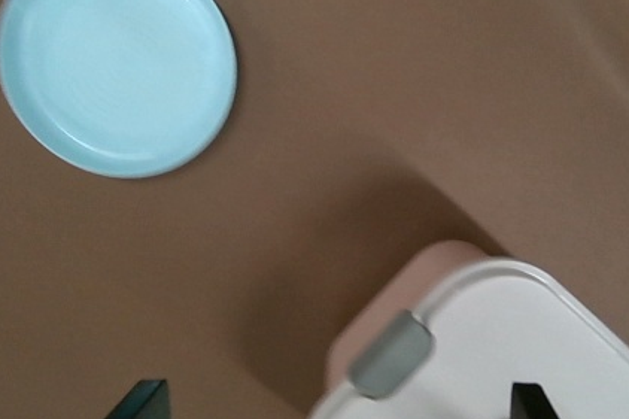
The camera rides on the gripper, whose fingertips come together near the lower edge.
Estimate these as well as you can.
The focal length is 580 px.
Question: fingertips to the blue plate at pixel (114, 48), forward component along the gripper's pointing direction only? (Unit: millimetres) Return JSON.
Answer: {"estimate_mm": 326}

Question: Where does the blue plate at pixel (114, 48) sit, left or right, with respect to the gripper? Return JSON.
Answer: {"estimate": "left"}

